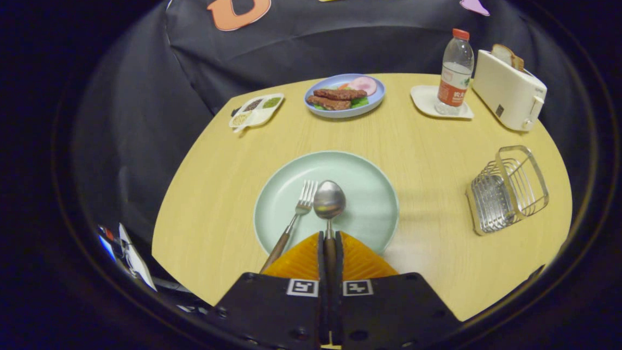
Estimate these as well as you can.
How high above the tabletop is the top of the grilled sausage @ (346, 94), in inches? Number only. 1.6
